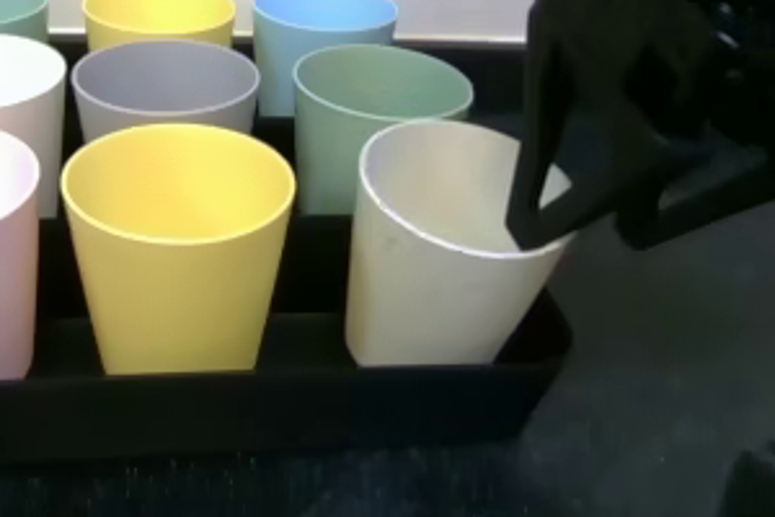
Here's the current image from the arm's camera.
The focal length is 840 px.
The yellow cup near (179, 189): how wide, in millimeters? 67 millimeters.
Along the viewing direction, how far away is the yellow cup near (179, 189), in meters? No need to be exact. 0.33 meters.
